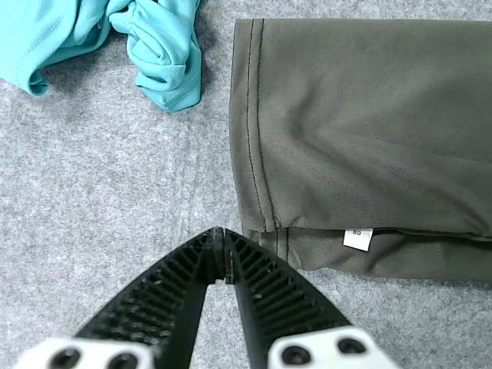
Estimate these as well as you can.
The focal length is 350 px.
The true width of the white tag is 0.6 inches.
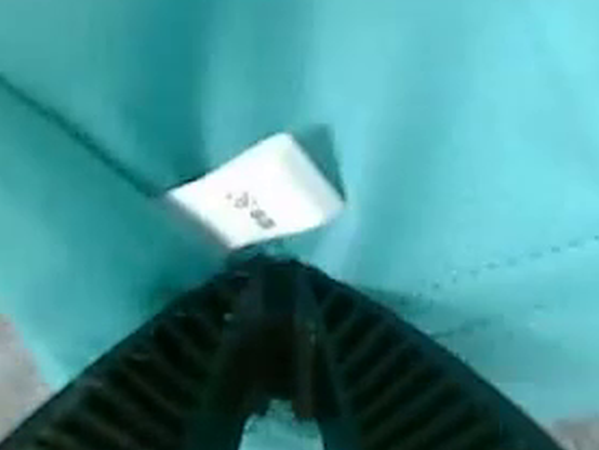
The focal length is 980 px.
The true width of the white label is 0.6 inches.
